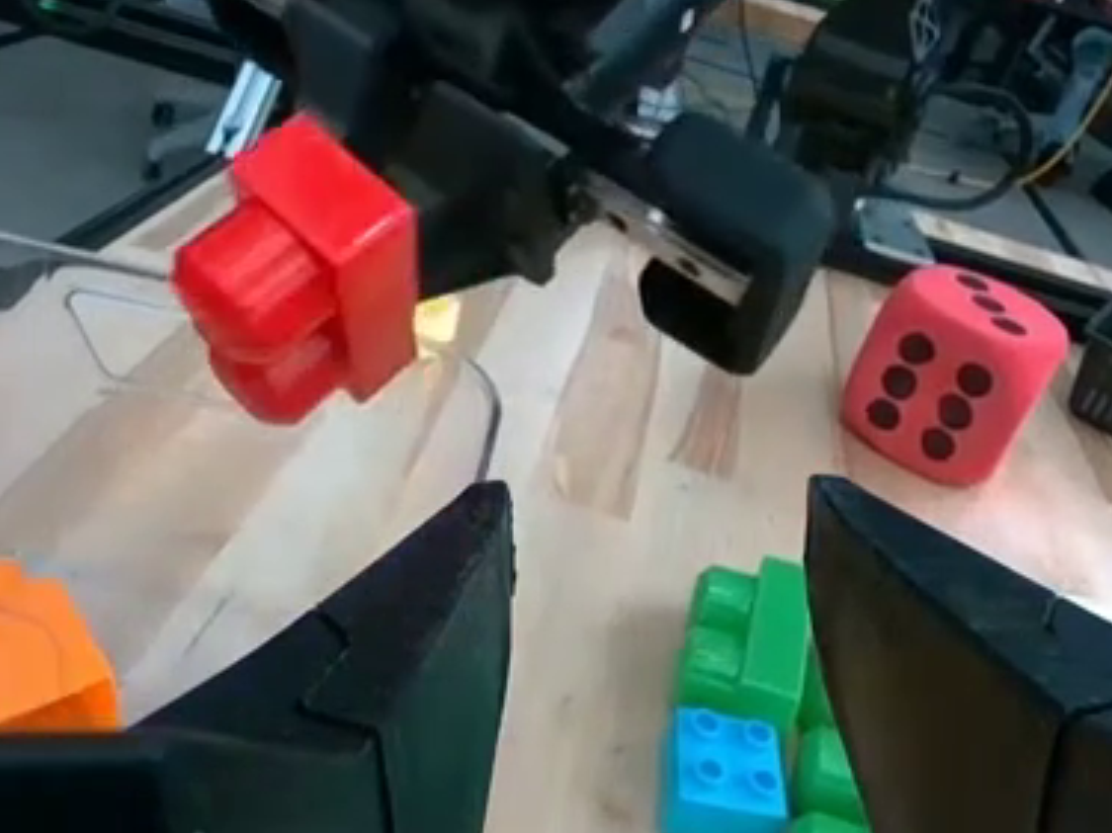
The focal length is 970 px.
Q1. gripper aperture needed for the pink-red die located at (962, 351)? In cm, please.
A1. 7.9 cm wide.

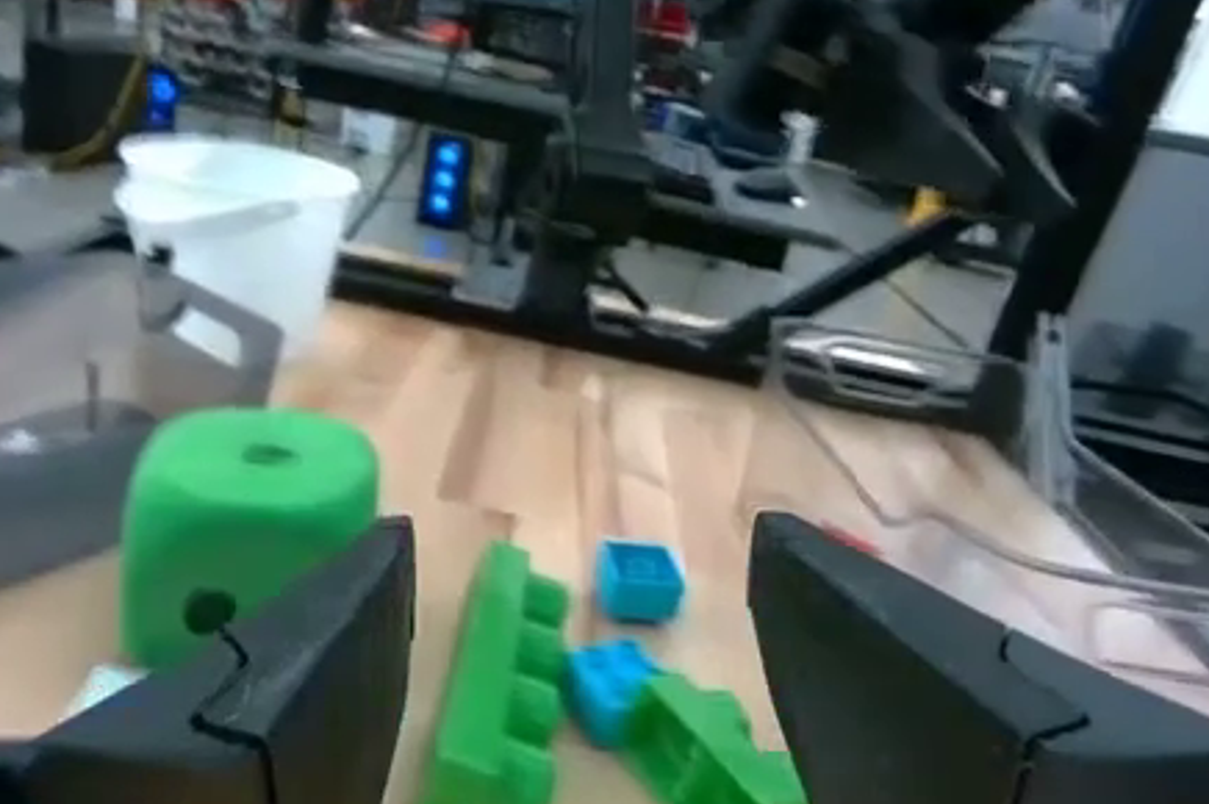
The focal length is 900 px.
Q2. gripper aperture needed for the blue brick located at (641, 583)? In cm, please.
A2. 3.7 cm wide.

